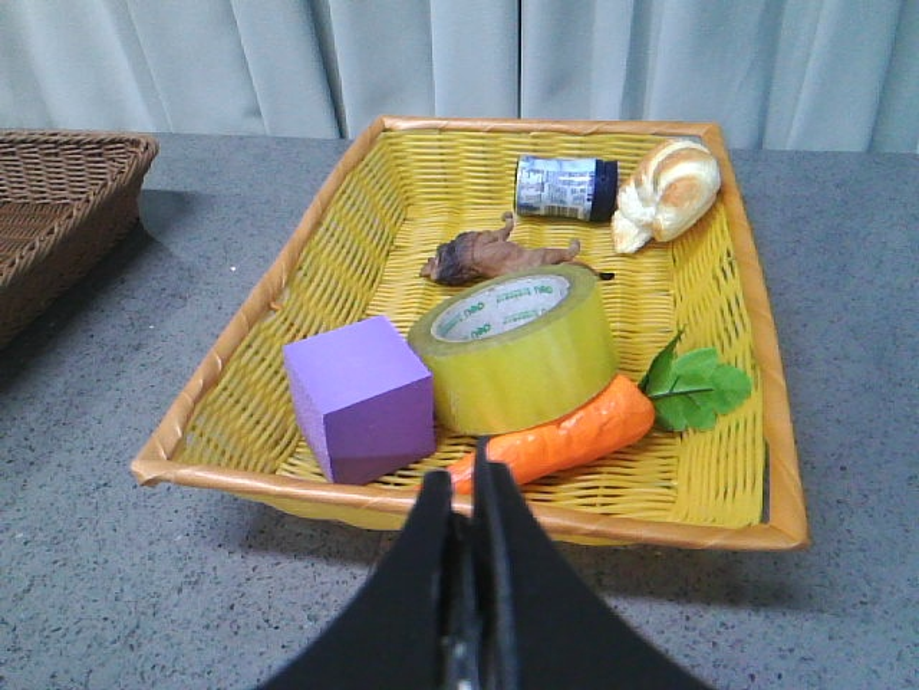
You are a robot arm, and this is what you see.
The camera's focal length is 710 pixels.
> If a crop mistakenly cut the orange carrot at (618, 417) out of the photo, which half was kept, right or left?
left
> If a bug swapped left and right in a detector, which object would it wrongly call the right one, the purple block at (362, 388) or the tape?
the purple block
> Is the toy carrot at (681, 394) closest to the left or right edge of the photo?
right
